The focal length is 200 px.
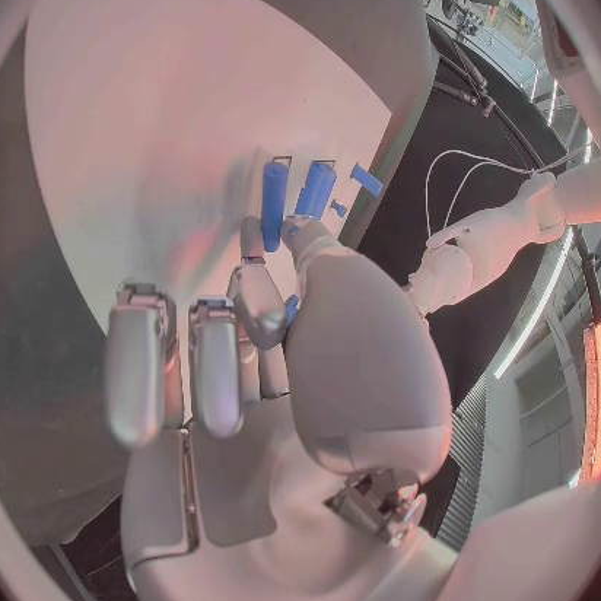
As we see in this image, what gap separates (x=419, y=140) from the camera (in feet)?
1.709

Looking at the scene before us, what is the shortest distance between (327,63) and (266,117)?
6.3 centimetres

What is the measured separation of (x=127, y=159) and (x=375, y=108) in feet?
0.874

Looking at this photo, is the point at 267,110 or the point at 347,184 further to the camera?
the point at 347,184

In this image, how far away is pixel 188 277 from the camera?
11.8cm

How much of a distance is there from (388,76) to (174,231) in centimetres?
28.0

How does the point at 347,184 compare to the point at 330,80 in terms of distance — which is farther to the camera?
the point at 347,184

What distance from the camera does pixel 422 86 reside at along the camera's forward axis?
309mm

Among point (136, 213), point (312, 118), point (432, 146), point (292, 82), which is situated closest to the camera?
point (136, 213)

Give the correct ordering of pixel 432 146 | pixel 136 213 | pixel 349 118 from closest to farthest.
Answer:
pixel 136 213 < pixel 349 118 < pixel 432 146

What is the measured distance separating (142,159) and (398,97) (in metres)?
0.368

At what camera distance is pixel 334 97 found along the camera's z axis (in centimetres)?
12.5

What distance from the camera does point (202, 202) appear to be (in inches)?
3.68

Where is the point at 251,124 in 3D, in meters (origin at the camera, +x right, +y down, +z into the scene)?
(-0.026, -0.077, 0.088)

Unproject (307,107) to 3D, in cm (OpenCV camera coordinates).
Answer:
(0.6, -10.8, 11.1)

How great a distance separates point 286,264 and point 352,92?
0.570 feet

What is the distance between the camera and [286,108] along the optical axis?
0.324 feet

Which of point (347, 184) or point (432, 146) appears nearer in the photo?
point (347, 184)

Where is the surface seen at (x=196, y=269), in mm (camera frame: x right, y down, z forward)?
(-70, -16, 120)

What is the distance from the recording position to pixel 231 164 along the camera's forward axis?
0.310 feet

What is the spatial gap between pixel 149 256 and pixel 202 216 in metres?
0.035

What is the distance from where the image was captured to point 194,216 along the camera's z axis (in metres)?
0.095

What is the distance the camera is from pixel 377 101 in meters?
0.185
